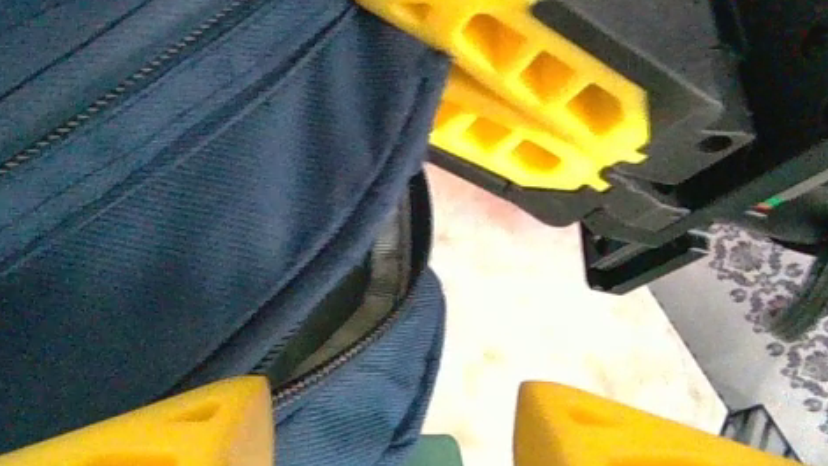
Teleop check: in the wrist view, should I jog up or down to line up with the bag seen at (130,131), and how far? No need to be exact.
You need 3 centimetres up.

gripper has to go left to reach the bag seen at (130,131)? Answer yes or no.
yes

